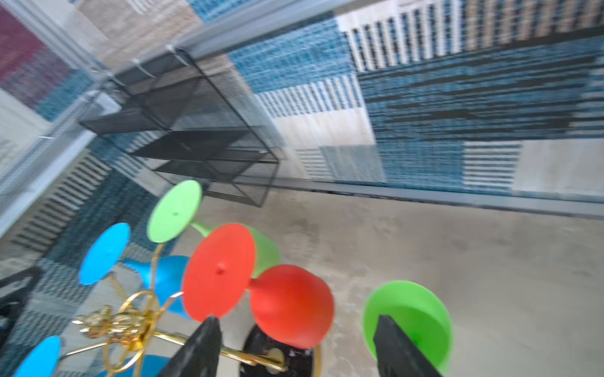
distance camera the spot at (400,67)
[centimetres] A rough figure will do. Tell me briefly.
Looking through the camera, the spot at (400,67) is about 34 cm away.
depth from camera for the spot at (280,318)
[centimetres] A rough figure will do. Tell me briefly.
The range from the camera to the spot at (280,318) is 24 cm.
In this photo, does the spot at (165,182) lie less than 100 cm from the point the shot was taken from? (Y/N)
Y.
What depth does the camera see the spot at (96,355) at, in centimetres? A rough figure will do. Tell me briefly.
In camera coordinates, the spot at (96,355) has a depth of 68 cm.
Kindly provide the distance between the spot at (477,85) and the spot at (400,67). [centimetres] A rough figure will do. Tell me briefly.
The real-world distance between the spot at (477,85) and the spot at (400,67) is approximately 10 cm.
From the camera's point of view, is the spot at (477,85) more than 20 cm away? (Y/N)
Y.
